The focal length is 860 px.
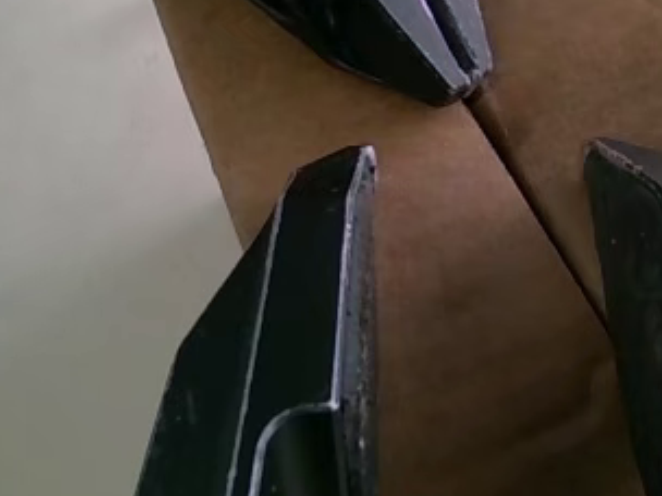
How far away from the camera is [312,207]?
0.291 ft

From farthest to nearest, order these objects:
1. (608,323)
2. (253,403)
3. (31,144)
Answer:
1. (31,144)
2. (608,323)
3. (253,403)

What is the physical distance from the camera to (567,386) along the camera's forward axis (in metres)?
0.091

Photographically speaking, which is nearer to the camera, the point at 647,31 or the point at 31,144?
the point at 647,31

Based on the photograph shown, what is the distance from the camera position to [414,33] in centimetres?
9.8

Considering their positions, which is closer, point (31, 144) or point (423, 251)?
point (423, 251)

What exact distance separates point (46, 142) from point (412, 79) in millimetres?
94

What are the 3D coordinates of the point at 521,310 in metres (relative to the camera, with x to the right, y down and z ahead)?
(0.021, 0.007, 0.096)

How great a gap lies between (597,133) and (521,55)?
0.017 metres

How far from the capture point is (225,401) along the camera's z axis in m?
0.065

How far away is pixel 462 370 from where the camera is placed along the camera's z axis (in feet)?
0.309

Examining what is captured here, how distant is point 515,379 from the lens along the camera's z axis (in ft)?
0.304

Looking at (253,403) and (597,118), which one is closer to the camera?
(253,403)

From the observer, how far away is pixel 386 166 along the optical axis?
11.0 centimetres

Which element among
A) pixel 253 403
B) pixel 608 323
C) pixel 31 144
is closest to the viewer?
pixel 253 403

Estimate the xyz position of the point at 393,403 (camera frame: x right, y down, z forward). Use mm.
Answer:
(7, 16, 93)

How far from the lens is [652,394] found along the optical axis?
7.9 centimetres

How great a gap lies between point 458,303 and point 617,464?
0.078ft

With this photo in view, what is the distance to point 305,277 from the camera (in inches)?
2.96

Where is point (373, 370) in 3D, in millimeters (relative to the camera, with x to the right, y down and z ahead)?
(4, 12, 86)

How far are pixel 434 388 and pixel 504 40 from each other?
0.168 ft
